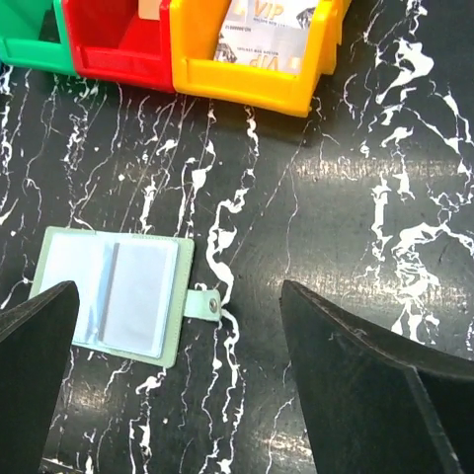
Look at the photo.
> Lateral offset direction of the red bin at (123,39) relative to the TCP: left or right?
Left.
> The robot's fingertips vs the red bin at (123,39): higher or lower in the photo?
Lower.
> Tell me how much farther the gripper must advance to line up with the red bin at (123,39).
~35.3 centimeters.
